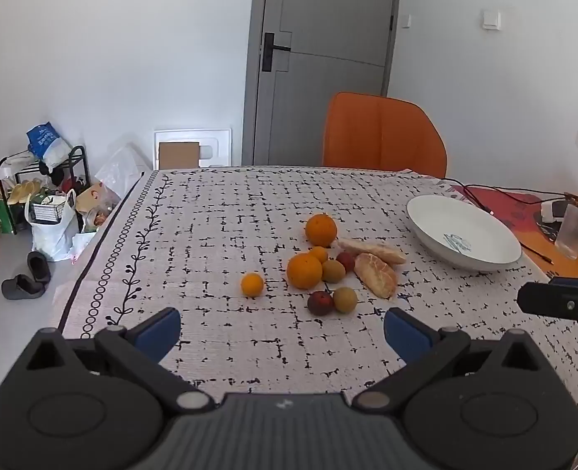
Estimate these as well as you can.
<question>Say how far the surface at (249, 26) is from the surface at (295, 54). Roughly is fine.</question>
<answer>About 1 ft, straight-line.</answer>
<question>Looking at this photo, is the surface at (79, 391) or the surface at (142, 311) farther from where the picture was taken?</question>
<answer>I think the surface at (142, 311).</answer>
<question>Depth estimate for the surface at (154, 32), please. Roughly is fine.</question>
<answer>Its depth is about 4 ft.</answer>
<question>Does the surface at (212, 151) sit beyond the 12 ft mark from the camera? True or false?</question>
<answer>False</answer>
